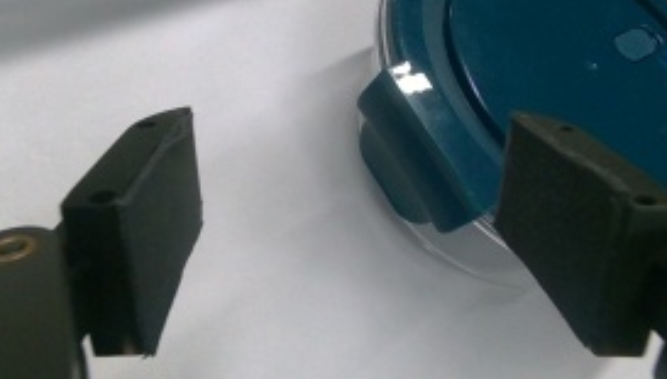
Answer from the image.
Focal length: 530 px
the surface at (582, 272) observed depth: 88 mm.
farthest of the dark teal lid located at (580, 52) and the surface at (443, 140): The dark teal lid located at (580, 52).
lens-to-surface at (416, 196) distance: 159 mm.
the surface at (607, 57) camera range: 189 mm.
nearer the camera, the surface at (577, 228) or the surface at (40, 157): The surface at (577, 228).
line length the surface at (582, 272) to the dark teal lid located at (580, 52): 124 mm.
